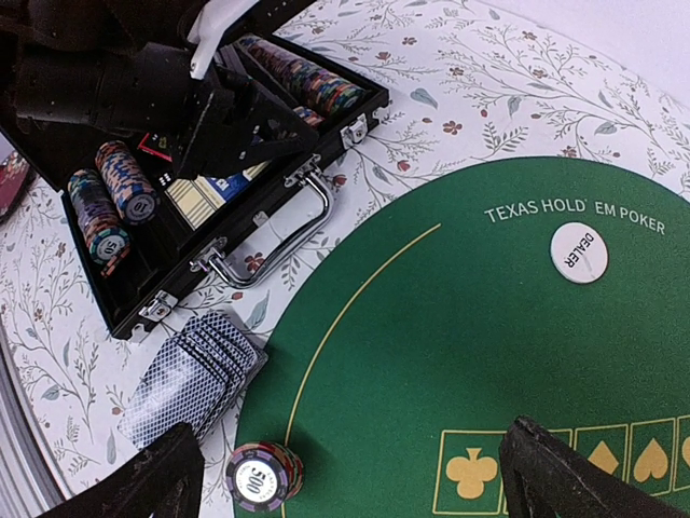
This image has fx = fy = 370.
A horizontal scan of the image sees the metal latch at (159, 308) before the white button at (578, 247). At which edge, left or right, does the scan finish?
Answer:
right
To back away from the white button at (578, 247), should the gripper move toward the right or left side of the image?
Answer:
left
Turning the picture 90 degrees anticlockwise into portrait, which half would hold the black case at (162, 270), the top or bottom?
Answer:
bottom
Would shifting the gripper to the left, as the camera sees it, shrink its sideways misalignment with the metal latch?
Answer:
yes
